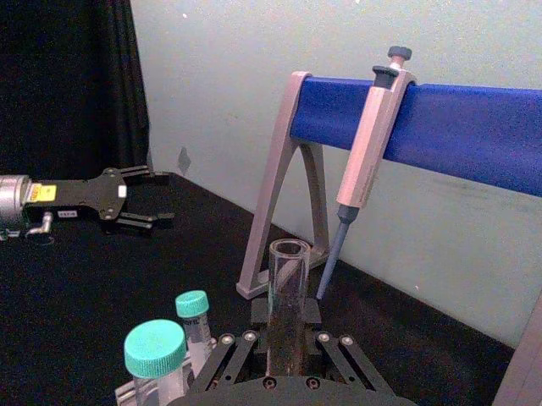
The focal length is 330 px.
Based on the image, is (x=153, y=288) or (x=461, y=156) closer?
(x=461, y=156)

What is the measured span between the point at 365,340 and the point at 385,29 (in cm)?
36.3

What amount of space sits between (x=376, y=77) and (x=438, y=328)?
0.294 meters

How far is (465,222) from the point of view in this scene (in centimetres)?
37.5

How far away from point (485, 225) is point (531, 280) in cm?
6.9

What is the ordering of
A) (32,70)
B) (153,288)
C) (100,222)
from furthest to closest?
(32,70) → (153,288) → (100,222)

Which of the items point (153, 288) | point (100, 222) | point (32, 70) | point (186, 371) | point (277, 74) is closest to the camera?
point (186, 371)

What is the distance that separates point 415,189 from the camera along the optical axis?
411 millimetres

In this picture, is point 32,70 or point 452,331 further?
point 32,70

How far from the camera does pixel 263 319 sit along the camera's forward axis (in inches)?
5.70

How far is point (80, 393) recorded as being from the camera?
296mm

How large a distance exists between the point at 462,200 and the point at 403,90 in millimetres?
171

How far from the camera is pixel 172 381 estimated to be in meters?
0.192

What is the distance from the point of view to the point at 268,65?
0.558 m

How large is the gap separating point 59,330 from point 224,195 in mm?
433

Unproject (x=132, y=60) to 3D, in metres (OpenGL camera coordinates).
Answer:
(-0.371, 0.390, -0.902)

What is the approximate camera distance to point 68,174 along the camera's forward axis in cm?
93.5

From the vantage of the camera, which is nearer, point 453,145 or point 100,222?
point 453,145

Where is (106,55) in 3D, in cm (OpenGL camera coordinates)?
(-43.5, 39.6, -88.5)

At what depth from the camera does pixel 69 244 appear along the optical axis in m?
0.543

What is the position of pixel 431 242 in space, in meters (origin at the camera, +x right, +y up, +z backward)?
(0.201, -0.048, -0.410)

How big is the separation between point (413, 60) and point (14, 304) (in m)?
0.561

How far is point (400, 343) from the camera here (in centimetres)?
36.2
